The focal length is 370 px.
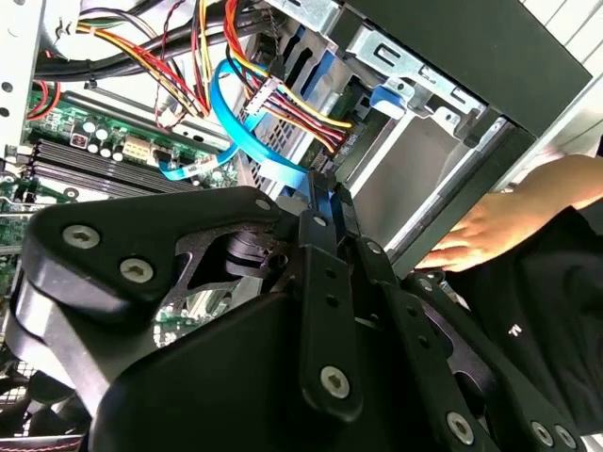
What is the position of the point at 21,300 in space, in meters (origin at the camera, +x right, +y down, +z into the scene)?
(-0.054, 0.015, 0.071)

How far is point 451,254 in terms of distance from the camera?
0.47m

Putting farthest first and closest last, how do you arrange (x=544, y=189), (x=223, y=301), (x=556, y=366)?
(x=556, y=366)
(x=544, y=189)
(x=223, y=301)

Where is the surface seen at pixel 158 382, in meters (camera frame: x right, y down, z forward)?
(-0.022, 0.025, 0.058)

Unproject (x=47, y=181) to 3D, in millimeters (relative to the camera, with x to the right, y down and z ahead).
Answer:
(-209, -35, 304)

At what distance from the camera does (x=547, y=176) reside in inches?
20.37

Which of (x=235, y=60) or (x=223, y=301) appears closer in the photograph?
(x=235, y=60)

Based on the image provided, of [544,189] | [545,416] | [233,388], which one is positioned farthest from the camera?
[544,189]

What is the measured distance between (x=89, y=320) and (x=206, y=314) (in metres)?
0.41

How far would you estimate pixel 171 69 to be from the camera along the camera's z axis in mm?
238

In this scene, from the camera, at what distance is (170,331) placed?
456 millimetres

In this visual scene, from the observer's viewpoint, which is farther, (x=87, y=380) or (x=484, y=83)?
(x=484, y=83)

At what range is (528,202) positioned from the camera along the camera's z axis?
485mm

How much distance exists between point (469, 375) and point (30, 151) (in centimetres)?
30.5

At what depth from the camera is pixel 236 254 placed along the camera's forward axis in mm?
109

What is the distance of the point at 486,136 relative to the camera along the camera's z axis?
19.4 centimetres

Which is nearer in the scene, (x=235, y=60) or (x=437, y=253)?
(x=235, y=60)

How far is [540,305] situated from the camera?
25.04 inches

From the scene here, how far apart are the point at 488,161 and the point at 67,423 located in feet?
1.25

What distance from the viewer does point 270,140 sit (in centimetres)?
23.4

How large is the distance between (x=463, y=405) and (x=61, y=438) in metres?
0.35

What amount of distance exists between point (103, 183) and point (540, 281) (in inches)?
26.99

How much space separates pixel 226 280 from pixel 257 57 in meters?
0.20
